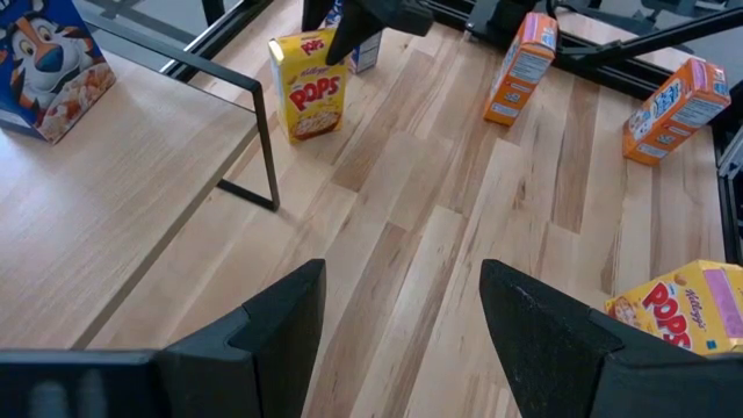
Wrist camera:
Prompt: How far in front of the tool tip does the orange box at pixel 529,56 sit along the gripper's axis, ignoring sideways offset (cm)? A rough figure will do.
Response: 38 cm.

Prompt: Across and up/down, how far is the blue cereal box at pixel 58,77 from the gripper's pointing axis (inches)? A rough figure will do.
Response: Left by 9 in / up by 2 in.

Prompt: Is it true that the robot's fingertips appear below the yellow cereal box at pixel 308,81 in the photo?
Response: Yep.

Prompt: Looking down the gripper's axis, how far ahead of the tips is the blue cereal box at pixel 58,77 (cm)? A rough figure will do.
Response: 16 cm.

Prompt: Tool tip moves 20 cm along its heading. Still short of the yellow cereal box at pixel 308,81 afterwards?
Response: Yep.

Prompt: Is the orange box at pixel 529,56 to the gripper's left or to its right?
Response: Right.

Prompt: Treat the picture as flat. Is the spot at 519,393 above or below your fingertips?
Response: Below.

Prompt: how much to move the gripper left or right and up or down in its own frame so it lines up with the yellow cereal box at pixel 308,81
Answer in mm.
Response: Left by 82 mm / up by 49 mm.

